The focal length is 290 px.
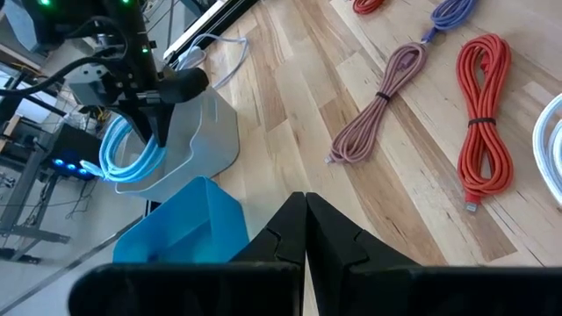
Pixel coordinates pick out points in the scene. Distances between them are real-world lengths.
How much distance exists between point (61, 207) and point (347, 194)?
3.81 metres

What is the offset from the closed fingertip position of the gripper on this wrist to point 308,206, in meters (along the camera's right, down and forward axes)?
(-0.002, -0.004, -0.019)

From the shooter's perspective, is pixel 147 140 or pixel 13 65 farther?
pixel 13 65

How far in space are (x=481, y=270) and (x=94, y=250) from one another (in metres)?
3.00

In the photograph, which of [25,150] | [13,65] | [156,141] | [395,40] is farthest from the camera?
[13,65]

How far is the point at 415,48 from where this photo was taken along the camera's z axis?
0.31 meters

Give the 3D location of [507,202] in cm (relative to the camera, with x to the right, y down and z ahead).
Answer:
(16.9, 3.1, 21.2)

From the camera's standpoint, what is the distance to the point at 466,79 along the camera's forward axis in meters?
0.26

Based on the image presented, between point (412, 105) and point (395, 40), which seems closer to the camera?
point (412, 105)

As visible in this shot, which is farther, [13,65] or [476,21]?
[13,65]

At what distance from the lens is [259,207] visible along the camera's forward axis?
1.184ft

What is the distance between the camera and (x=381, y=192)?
27.4 cm

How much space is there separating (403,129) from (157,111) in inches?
12.13

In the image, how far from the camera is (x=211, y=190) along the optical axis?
13.09 inches

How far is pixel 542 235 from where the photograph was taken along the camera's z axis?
7.60 inches

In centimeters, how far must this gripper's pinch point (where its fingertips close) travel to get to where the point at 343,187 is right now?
19.9

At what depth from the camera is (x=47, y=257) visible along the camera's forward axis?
2922 millimetres

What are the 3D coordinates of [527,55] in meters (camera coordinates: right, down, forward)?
(0.215, -0.093, 0.248)

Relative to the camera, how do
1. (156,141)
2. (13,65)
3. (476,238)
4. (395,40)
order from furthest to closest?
(13,65), (156,141), (395,40), (476,238)

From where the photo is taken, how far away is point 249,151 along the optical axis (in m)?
0.42

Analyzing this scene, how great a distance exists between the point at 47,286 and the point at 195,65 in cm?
313.6

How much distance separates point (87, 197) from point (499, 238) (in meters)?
3.67

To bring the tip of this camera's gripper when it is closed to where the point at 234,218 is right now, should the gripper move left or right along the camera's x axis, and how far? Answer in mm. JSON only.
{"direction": "left", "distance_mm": 69}

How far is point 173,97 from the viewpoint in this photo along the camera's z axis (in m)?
0.35

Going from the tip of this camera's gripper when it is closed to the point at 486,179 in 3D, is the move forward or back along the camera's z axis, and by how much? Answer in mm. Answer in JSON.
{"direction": "forward", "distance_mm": 108}

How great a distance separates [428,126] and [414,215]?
8.9 centimetres

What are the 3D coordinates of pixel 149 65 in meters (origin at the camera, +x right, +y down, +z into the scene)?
(-0.167, -0.119, 0.354)
